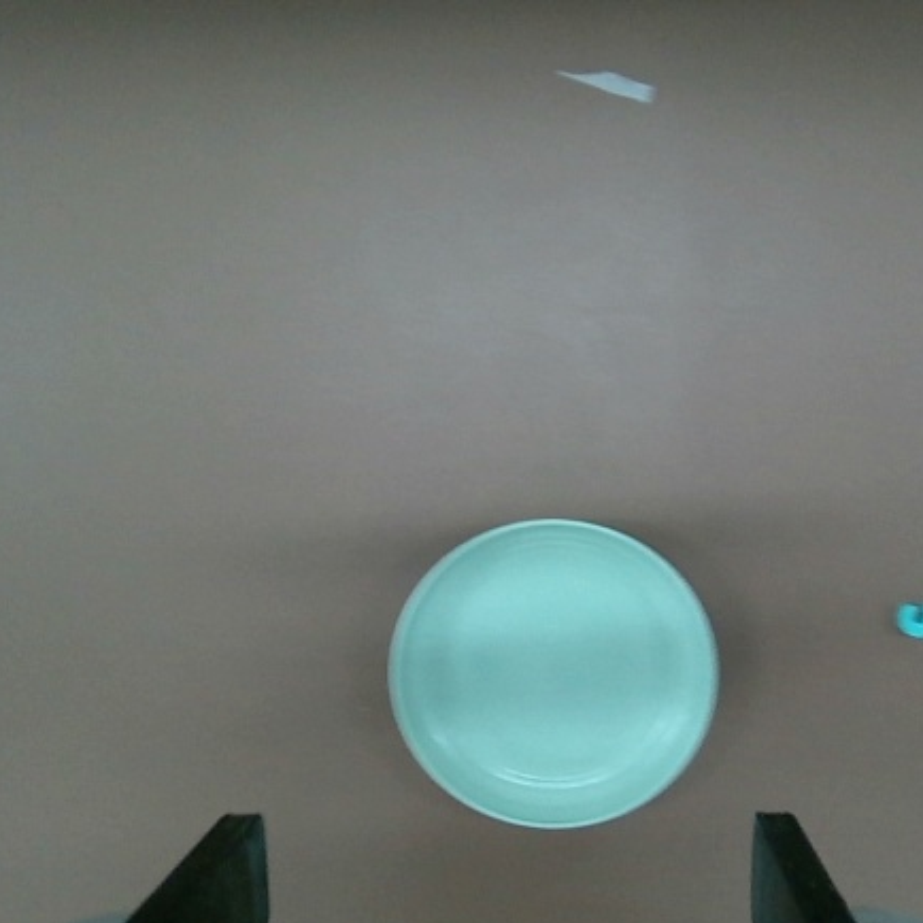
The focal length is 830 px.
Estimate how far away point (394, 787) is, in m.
0.539
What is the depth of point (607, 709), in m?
0.525
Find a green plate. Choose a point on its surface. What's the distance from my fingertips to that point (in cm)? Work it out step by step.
Where the fingertips would meet: at (512, 831), depth ≈ 16.4 cm
Green plate: at (554, 658), depth ≈ 52.1 cm
Forward = object depth - fingertip depth = 52.1 - 16.4 = 35.7 cm
Right of the fingertips ≈ 0.4 cm
Down from the fingertips ≈ 2.5 cm
Straight-line distance = √(forward² + right² + down²) = √(35.7² + 0.4² + 2.5²) = 35.8 cm
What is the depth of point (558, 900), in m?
0.551
